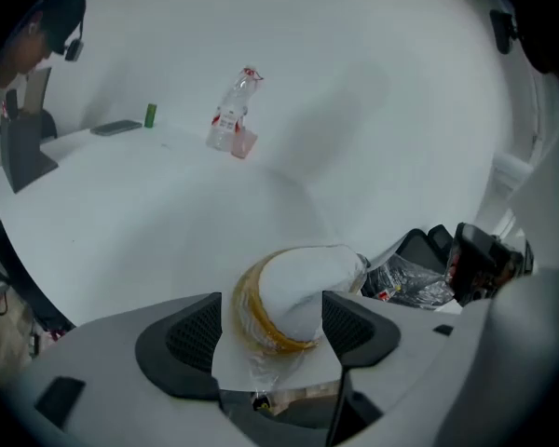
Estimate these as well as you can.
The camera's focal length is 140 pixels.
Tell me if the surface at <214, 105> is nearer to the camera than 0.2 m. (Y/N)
N.
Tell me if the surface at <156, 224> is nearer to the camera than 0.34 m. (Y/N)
Y.
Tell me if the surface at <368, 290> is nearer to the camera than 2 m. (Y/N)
Y.
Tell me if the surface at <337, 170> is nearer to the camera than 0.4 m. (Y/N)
N.
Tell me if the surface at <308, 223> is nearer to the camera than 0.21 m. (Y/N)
N.
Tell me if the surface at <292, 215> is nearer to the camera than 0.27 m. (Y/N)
N.
